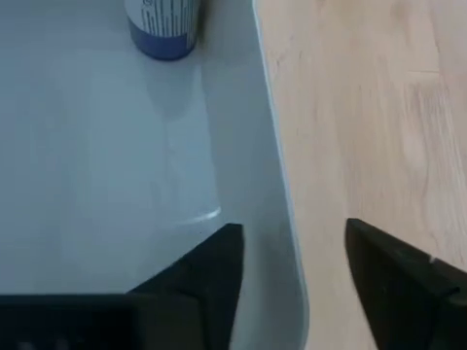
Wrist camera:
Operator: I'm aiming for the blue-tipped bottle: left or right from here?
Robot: From what I can see, left.
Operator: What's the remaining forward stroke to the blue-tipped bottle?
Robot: It's 2.4in.
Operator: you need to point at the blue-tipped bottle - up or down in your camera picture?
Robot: It's up.
